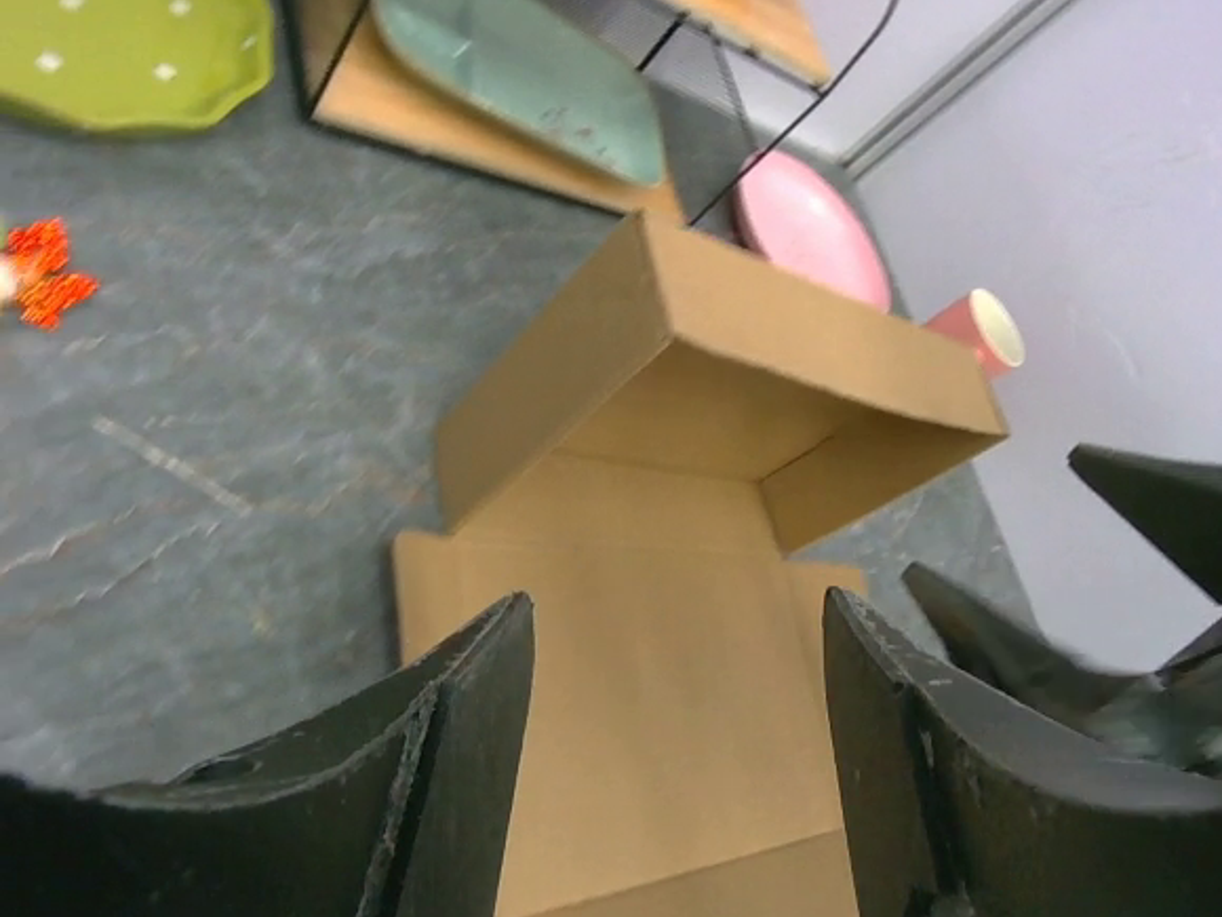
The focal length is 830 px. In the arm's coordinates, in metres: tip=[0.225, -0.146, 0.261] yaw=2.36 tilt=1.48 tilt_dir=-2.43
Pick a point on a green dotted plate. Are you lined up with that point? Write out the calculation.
Green dotted plate: pixel (95, 64)
Going straight down, the gripper lands at: (265, 828)
Offset right in the image ≈ -0.162 m
Offset up in the image ≈ 0.314 m
Image right, in the arm's axes = (cos(yaw), sin(yaw)) = (cos(2.36), sin(2.36)) = (-0.710, 0.704)
Image up, in the arm's axes = (-sin(yaw), cos(yaw)) = (-0.704, -0.710)
Move = offset right × image right + offset up × image up = -0.162 × (-0.710, 0.704) + 0.314 × (-0.704, -0.710) = (-0.106, -0.337) m
Goal = tip + move = (0.225, -0.146) + (-0.106, -0.337) = (0.119, -0.483) m
Distance to move = √((-0.106)² + (-0.337)²) = 0.353 m
Lined up (within 0.02 m)? 0.353 ≥ 0.02, so no
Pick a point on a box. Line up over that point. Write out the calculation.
Box: pixel (700, 412)
Going straight down, the gripper lands at: (265, 828)
Offset right in the image ≈ 0.161 m
Offset up in the image ≈ 0.238 m
Image right, in the arm's axes = (cos(yaw), sin(yaw)) = (cos(2.36), sin(2.36)) = (-0.710, 0.704)
Image up, in the arm's axes = (-sin(yaw), cos(yaw)) = (-0.704, -0.710)
Move = offset right × image right + offset up × image up = 0.161 × (-0.710, 0.704) + 0.238 × (-0.704, -0.710) = (-0.282, -0.056) m
Goal = tip + move = (0.225, -0.146) + (-0.282, -0.056) = (-0.057, -0.202) m
Distance to move = √((-0.282)² + (-0.056)²) = 0.288 m
Lined up already (within 0.02 m)? 0.288 ≥ 0.02, so no
